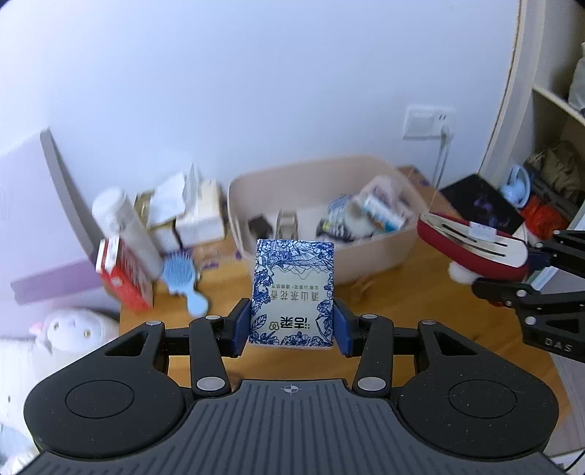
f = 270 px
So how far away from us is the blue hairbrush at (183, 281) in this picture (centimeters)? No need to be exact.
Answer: Roughly 43 centimeters
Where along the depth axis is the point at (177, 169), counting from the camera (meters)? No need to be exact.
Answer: Roughly 0.53 meters
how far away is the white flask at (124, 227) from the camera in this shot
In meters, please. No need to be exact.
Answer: Roughly 0.36 meters
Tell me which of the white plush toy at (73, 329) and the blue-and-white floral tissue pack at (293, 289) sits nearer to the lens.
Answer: The blue-and-white floral tissue pack
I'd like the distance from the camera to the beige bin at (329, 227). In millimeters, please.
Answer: Roughly 457 millimeters
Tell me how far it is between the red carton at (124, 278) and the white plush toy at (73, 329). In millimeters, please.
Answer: Roughly 275 millimeters
